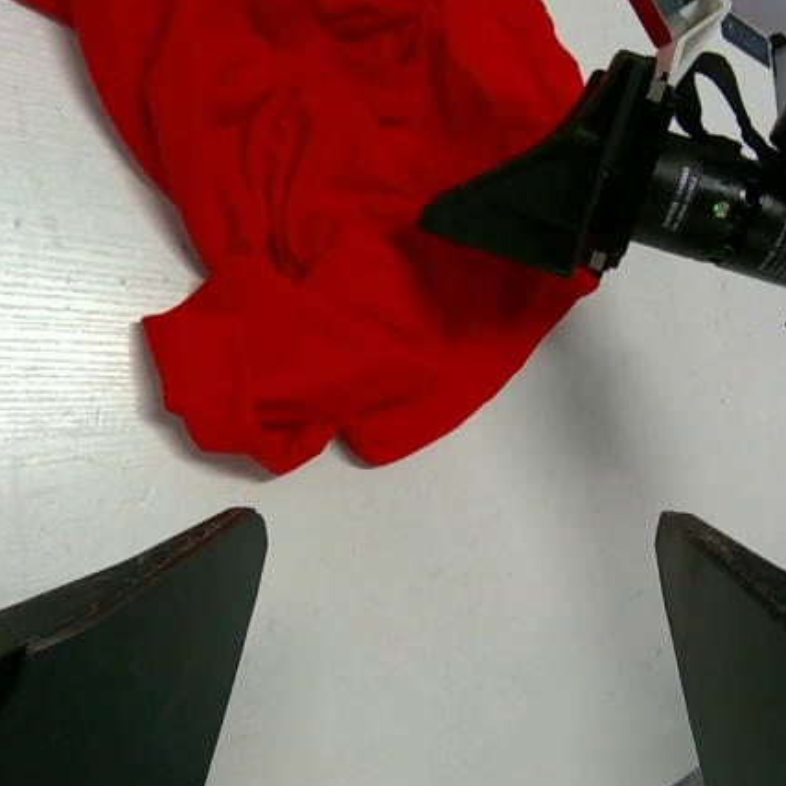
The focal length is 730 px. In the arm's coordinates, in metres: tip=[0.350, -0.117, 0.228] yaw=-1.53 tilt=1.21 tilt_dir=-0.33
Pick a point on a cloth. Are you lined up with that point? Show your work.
Cloth: pixel (299, 126)
Where the gripper would land if it went straight down: (116, 547)
Gap right in the image ≈ 0.055 m
Gap up in the image ≈ 0.206 m
Image right, in the arm's axes = (cos(yaw), sin(yaw)) = (cos(-1.53), sin(-1.53)) = (0.041, -0.999)
Image up, in the arm's axes = (-sin(yaw), cos(yaw)) = (0.999, 0.041)
Move = gap right · image right + gap up · image up = 0.055 · (0.041, -0.999) + 0.206 · (0.999, 0.041) = (0.208, -0.046) m
Goal = tip + move = (0.350, -0.117) + (0.208, -0.046) = (0.558, -0.163) m
Distance to move = √(0.208² + (-0.046)²) = 0.213 m
Lined up (within 0.02 m)? 0.213 ≥ 0.02, so no
